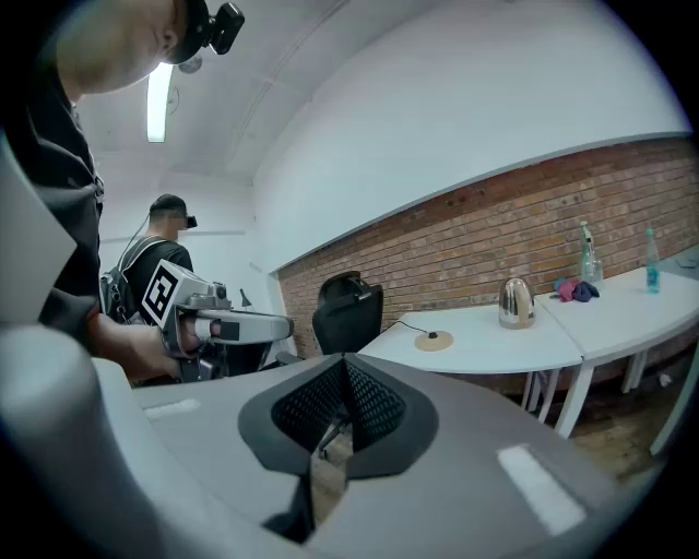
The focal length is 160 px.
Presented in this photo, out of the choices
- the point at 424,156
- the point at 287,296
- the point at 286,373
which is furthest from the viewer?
the point at 287,296

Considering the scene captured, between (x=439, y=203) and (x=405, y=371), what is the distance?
1110mm

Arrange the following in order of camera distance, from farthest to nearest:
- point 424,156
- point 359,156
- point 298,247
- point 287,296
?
point 287,296 > point 298,247 > point 359,156 > point 424,156

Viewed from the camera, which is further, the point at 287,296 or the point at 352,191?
the point at 287,296

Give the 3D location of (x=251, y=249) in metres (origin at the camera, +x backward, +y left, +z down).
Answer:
(-2.345, 1.472, -0.367)

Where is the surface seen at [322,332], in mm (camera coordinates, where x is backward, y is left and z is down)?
(-676, 103, 252)

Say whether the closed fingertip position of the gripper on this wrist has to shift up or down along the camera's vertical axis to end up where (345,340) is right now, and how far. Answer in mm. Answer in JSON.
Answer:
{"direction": "down", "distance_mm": 272}

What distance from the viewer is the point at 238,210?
7.523ft

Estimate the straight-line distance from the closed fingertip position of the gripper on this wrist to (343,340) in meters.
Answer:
0.701

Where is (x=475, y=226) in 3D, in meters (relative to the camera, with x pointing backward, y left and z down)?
(-0.792, -0.739, -0.268)

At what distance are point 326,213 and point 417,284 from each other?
37.07 inches

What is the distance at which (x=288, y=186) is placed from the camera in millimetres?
1748

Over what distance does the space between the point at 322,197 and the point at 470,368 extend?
4.946ft

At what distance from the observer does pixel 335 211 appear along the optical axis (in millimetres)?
1304

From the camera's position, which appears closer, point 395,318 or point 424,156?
point 424,156

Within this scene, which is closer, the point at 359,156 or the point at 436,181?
the point at 436,181

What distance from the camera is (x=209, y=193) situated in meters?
1.978

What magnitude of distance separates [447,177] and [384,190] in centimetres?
39.1

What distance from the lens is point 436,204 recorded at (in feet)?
3.038

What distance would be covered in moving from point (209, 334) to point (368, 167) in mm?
1257

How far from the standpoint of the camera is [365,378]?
7.7 centimetres

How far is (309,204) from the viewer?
1517 millimetres

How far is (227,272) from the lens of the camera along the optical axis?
203.8cm

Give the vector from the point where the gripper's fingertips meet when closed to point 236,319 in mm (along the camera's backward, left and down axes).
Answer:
(-45, 109, -5)

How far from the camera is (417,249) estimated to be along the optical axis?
3.439 ft

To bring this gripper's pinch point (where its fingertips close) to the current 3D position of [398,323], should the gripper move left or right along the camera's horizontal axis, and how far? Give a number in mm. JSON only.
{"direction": "right", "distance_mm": 307}

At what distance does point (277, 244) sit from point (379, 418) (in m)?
2.215
